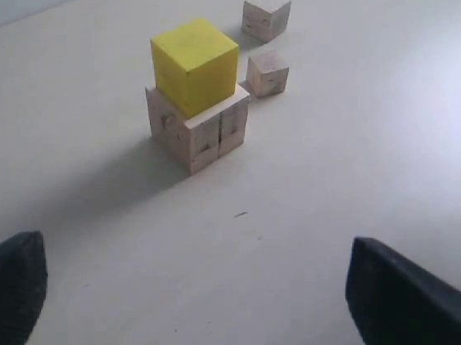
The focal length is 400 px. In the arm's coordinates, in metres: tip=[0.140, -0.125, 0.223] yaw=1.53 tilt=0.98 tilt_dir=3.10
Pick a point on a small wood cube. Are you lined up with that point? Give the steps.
Small wood cube: at (267, 72)
Where the gripper would land if lowered straight down: below the picture
Gap right in the picture ≈ 0.085 m
Gap up in the picture ≈ 0.331 m
Picture right, in the arm's axes = (cos(yaw), sin(yaw)) = (cos(1.53), sin(1.53)) = (0.041, 0.999)
Picture up, in the arm's axes = (-sin(yaw), cos(yaw)) = (-0.999, 0.041)
Move = gap right · picture right + gap up · picture up = 0.085 · (0.041, 0.999) + 0.331 · (-0.999, 0.041) = (-0.327, 0.098) m
Target = tip + move = (0.140, -0.125) + (-0.327, 0.098) = (-0.187, -0.027) m
Length of the move = √((-0.327)² + 0.098²) = 0.341 m
Lined up (within 0.02 m)? 0.341 ≥ 0.02, so no
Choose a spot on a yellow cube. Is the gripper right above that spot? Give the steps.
Yellow cube: at (196, 56)
Where the gripper would land if lowered straight down: below the picture
Gap right in the picture ≈ -0.003 m
Gap up in the picture ≈ 0.239 m
Picture right, in the arm's axes = (cos(yaw), sin(yaw)) = (cos(1.53), sin(1.53)) = (0.041, 0.999)
Picture up, in the arm's axes = (-sin(yaw), cos(yaw)) = (-0.999, 0.041)
Move = gap right · picture right + gap up · picture up = -0.003 · (0.041, 0.999) + 0.239 · (-0.999, 0.041) = (-0.239, 0.007) m
Target = tip + move = (0.140, -0.125) + (-0.239, 0.007) = (-0.099, -0.118) m
Length of the move = √((-0.239)² + 0.007²) = 0.239 m
Lined up (within 0.02 m)? 0.239 ≥ 0.02, so no
